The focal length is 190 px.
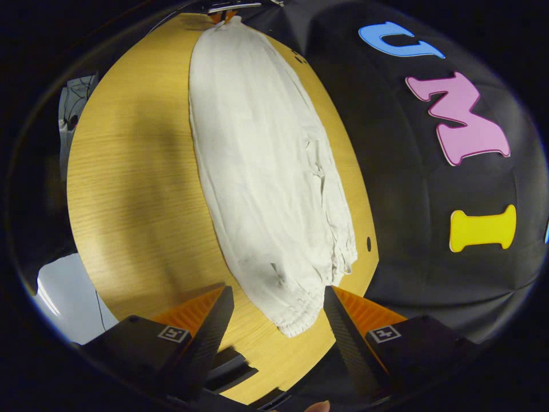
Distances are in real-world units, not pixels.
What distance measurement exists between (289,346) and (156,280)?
0.199 meters

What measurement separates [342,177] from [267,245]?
349 mm

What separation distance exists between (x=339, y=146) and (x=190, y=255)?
52.0 cm

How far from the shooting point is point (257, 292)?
0.163m

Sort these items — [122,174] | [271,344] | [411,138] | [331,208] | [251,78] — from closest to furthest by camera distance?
[122,174]
[271,344]
[251,78]
[331,208]
[411,138]

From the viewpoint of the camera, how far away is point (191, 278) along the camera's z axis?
123mm

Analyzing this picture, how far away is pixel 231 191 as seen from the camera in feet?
0.552

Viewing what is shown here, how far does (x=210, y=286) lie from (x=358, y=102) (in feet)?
2.387

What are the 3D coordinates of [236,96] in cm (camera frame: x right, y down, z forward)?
(-4.9, -16.0, 19.3)

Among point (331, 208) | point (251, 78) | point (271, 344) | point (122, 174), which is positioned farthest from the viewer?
point (331, 208)

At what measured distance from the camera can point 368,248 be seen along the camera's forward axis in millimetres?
507

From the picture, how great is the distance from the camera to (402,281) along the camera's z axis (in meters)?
0.542

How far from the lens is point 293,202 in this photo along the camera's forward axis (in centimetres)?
23.5

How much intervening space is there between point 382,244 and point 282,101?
65.6cm

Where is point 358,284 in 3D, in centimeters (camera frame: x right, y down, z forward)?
(21.3, 22.2, 38.9)

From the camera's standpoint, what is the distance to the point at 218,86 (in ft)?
0.565

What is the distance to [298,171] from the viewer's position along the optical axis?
10.25 inches

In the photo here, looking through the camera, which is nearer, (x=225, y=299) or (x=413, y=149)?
(x=225, y=299)

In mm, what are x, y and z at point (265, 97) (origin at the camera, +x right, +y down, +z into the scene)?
(-15, -190, 237)

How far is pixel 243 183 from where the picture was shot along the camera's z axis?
0.181 meters

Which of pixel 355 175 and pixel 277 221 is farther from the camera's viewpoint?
pixel 355 175

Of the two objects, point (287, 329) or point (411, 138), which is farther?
point (411, 138)

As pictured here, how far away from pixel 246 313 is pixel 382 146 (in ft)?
2.144
